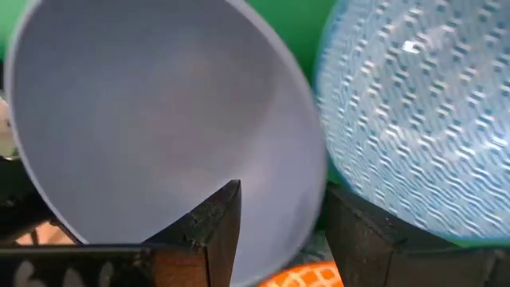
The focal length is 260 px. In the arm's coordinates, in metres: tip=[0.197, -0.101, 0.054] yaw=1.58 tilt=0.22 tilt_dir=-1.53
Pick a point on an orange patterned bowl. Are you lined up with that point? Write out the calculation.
Orange patterned bowl: at (317, 274)
Where the gripper would land: (284, 177)
Gap right in the image ~ 0.019 m
Gap up in the image ~ -0.058 m
Image right, in the arm's axes = (cos(yaw), sin(yaw)) = (cos(1.58), sin(1.58)) = (-0.009, 1.000)
Image up, in the arm's axes = (-sin(yaw), cos(yaw)) = (-1.000, -0.009)
Move = gap right * image right + gap up * image up = 0.019 * (-0.009, 1.000) + (-0.058) * (-1.000, -0.009) = (0.058, 0.020) m
New position = tip + move = (0.197, -0.101) + (0.058, 0.020) = (0.255, -0.081) m
Length of the move = sqrt(0.058**2 + 0.020**2) = 0.061 m
Lined up (within 0.02 m)? 0.061 >= 0.02, so no
